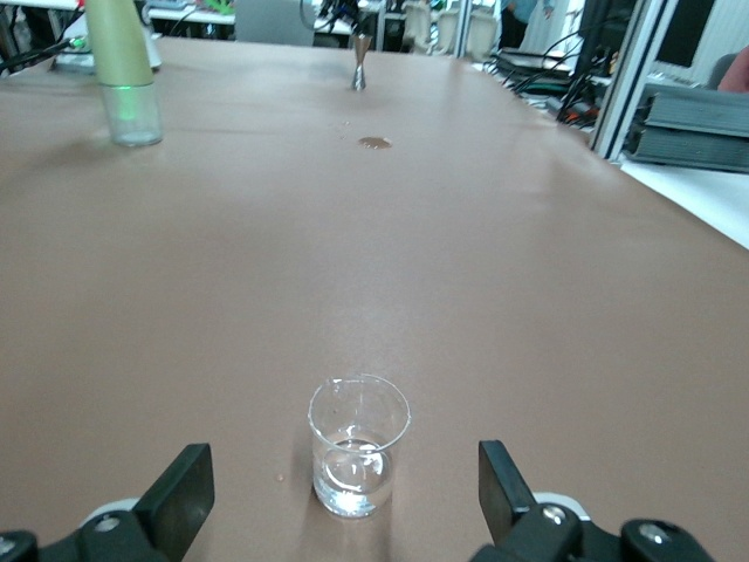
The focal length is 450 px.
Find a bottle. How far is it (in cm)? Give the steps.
Position in the image: (115, 34)
Endpoints: (97, 77), (148, 66)
Size in the image = sqrt((148 - 97)^2 + (77 - 66)^2) = 52 px
Real size: about 6.8 cm
Depth = focal length * real size / size in the image = 450 * 6.8 / 52 = 58.8 cm
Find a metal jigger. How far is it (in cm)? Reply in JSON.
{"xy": [363, 40], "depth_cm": 113.7}
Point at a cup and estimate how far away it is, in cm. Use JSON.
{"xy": [359, 415], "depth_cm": 28.6}
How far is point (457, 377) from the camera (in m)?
0.327
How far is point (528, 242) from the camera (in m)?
0.512
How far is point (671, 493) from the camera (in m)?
0.261
